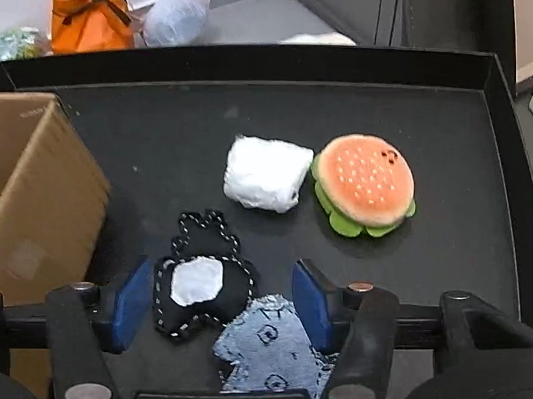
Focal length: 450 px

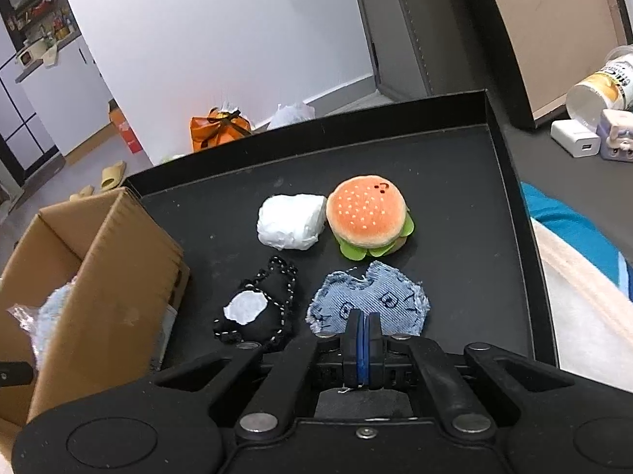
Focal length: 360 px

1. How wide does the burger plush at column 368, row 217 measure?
0.049 metres.
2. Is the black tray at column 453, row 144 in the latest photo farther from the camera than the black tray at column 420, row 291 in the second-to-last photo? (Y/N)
Y.
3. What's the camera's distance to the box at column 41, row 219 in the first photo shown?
0.191 metres.
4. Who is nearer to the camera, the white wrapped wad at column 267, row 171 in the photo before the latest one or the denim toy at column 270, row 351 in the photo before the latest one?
The denim toy.
